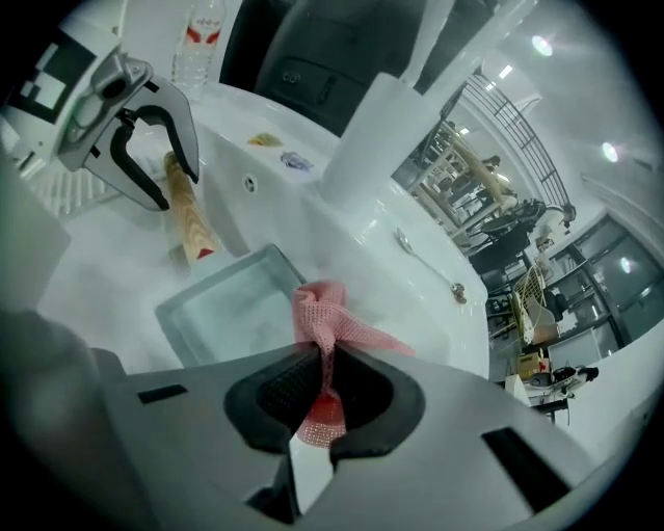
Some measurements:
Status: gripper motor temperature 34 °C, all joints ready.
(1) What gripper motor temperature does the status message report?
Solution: The gripper motor temperature is 34 °C.
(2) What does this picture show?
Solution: A gripper holds a piece of pink mesh over a white sink, with a square tray in the basin and a second gripper at the left near a wooden handle.
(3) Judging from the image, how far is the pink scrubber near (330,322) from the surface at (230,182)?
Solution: 21.0 centimetres
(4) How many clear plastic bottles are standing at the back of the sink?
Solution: One bottle
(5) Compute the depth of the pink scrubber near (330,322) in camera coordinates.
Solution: 10.8 centimetres
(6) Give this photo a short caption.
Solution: Gripper holding pink mesh at a sink
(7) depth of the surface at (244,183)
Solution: 16.2 centimetres
